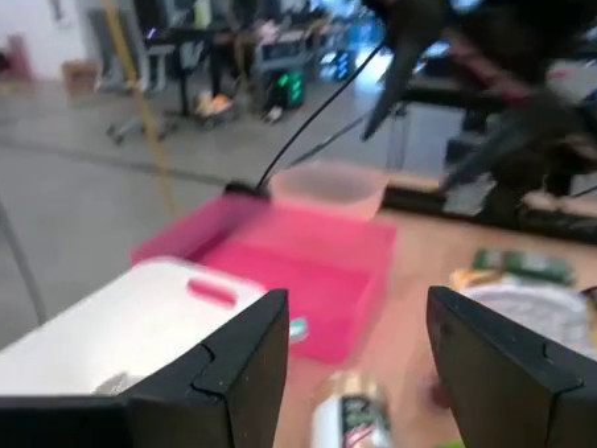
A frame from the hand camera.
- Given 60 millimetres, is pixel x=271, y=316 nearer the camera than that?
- no
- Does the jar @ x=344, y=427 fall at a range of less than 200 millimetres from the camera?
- no
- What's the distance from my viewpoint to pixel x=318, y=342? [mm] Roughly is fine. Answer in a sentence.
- The camera's distance to pixel x=318, y=342 comes out to 395 millimetres.
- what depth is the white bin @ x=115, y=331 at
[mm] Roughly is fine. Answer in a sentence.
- Seen from the camera, the white bin @ x=115, y=331 lies at a depth of 379 millimetres.
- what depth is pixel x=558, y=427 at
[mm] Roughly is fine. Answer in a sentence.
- The image puts pixel x=558, y=427 at a depth of 56 millimetres.
